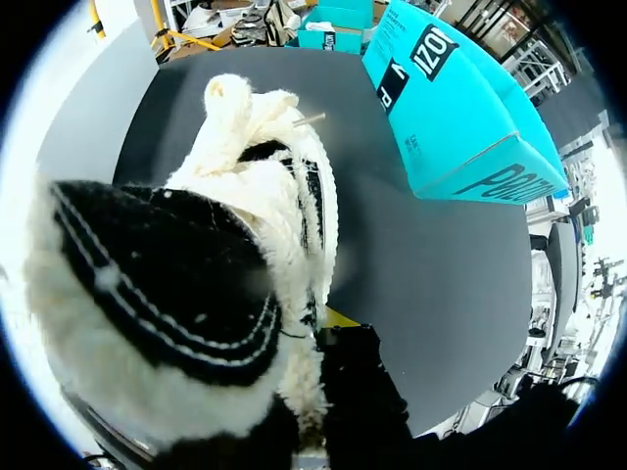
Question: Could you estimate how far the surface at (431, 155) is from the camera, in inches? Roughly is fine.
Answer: 7 in

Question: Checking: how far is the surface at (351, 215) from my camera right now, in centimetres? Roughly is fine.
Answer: 21 cm

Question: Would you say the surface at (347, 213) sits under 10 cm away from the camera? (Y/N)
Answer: N

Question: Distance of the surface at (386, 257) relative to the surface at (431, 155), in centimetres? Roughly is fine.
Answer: 12 cm

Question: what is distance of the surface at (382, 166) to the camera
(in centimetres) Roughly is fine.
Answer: 23 cm

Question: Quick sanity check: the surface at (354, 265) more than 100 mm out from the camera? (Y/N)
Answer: Y

